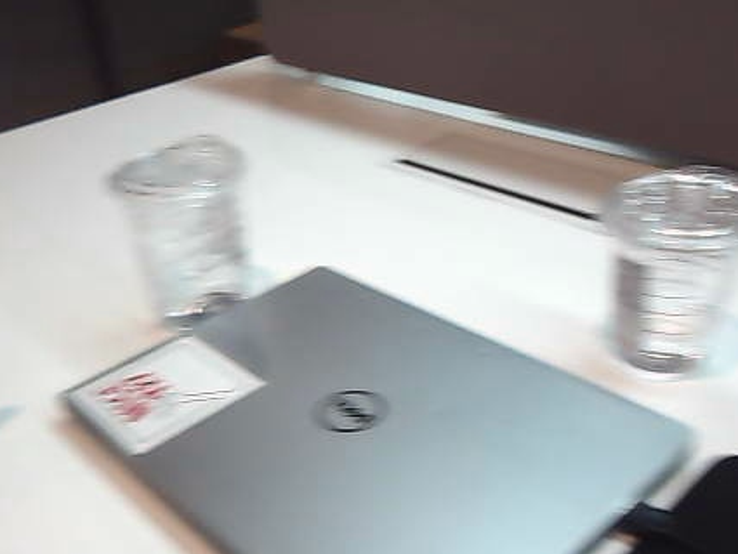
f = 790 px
What's the depth of the silver-grey Dell laptop in this frame? Roughly is fine. Don't use digits.
Answer:
forty-three centimetres
What's the depth of the cup at (679, 223) in this frame? Roughly is fine. Don't use digits.
Answer:
forty-five centimetres
is the cup at (679, 223) thinner than 5 centimetres across
Answer:
nope
How long is the cup at (679, 223), measured along its longest visible side? Roughly is fine. Don't use digits.
Answer:
thirteen centimetres
